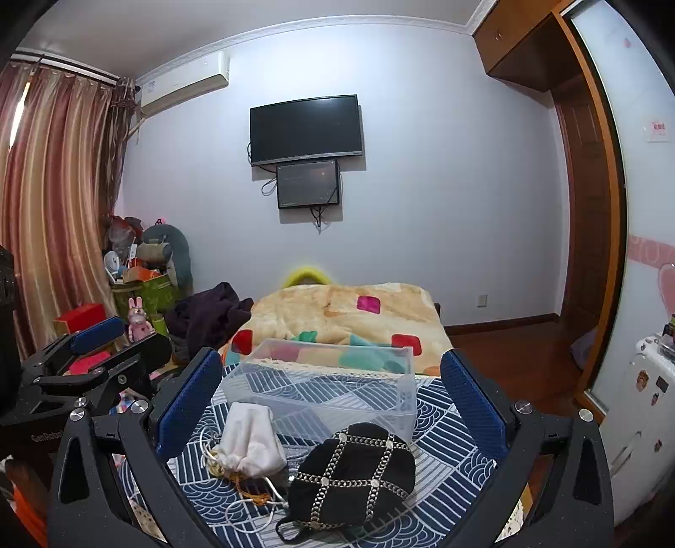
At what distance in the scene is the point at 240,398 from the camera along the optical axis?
302 mm

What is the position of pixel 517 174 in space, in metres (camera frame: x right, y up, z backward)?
(1.387, 0.784, -1.441)

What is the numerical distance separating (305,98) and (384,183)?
0.78 metres

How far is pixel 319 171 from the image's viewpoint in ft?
4.95

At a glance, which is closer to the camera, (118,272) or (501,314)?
(118,272)

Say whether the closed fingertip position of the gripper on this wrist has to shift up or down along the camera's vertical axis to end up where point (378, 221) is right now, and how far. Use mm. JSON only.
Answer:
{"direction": "up", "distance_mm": 411}

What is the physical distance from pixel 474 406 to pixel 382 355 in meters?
0.34

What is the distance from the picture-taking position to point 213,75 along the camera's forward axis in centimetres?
131.2

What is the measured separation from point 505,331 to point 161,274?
262.3 centimetres

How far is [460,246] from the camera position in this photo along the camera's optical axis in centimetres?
161.9

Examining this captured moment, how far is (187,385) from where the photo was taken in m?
0.08

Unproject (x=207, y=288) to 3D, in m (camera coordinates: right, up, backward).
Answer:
(-0.927, -0.062, -1.832)

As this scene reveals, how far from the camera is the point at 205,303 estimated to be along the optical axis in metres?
0.92

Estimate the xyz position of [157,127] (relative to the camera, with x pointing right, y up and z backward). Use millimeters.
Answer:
(-1433, 1274, -1548)

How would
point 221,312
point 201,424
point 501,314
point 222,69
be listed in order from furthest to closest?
point 501,314
point 222,69
point 221,312
point 201,424

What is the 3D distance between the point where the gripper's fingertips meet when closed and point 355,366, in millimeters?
353

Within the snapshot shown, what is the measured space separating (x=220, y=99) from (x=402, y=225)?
5.359 feet

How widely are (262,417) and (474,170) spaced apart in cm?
186.1

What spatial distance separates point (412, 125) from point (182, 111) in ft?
5.77

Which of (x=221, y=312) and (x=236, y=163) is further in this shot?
(x=236, y=163)

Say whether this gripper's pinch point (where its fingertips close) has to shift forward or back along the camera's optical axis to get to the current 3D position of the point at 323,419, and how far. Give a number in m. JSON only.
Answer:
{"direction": "forward", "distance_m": 0.147}

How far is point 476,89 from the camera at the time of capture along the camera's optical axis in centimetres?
131.2

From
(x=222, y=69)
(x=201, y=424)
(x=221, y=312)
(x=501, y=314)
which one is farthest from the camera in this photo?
(x=501, y=314)

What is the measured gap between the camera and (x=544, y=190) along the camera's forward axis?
1.44 m

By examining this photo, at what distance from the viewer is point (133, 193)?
168.7cm

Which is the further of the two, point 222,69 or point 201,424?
point 222,69

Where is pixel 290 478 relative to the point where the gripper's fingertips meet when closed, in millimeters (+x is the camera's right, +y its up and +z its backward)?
(-43, -175, -89)
